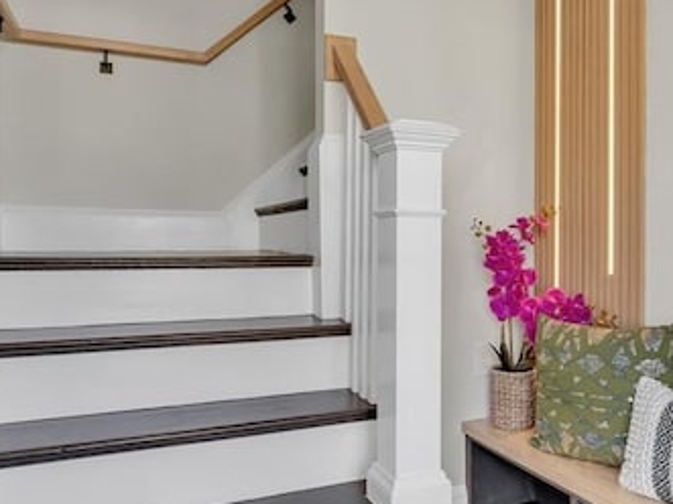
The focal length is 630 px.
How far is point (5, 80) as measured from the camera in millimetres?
3107

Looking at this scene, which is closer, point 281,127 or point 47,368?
point 47,368

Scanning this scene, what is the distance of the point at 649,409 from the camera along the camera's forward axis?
1.69 meters

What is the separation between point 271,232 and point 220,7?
54.0 inches

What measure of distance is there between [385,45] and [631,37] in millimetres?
875

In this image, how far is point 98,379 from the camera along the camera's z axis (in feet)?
5.59

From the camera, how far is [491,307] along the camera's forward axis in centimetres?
238

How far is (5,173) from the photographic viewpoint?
10.3 ft

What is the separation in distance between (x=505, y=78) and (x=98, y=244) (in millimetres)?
2042

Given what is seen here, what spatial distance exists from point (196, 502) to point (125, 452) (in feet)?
0.73

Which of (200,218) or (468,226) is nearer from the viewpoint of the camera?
(468,226)

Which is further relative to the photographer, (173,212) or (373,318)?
(173,212)

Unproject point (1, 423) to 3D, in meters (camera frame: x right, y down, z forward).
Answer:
(-0.78, 0.41, 1.65)

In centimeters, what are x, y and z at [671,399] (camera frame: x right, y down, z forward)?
(96, 42, 167)

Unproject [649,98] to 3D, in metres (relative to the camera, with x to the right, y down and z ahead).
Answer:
(1.04, -0.51, 1.93)

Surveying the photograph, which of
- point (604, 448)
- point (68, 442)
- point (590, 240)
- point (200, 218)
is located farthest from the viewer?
point (200, 218)

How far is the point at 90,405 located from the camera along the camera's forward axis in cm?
171

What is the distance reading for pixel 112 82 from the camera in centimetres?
329

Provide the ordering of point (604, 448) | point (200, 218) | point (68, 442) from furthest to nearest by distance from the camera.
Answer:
point (200, 218) → point (604, 448) → point (68, 442)

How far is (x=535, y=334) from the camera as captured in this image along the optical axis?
2290 mm

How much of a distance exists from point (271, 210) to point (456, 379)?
1.10 metres

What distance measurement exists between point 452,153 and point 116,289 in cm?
128

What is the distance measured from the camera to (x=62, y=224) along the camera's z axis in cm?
315
